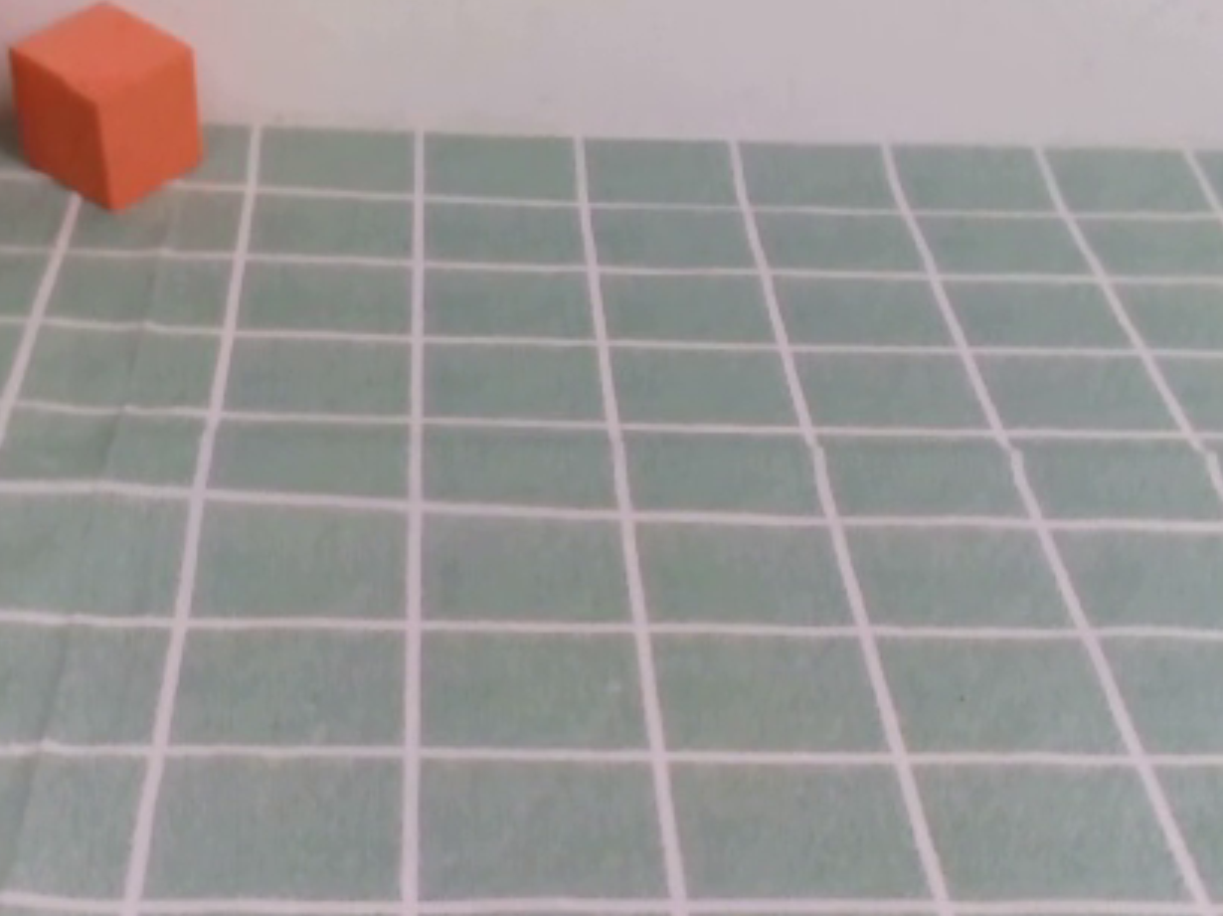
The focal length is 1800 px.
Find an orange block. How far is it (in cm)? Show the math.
Pixel: (105, 85)
Endpoints: (19, 116), (194, 96)
Size in pixels = √((194 − 19)² + (116 − 96)²) = 176 px
Physical size ≈ 4.9 cm
Distance from the camera = focal length × physical size ÷ size in pixels = 1800 × 4.9 ÷ 176 = 50.1 cm
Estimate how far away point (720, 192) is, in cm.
55.0
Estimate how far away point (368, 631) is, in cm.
38.2
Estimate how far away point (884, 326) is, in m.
0.498
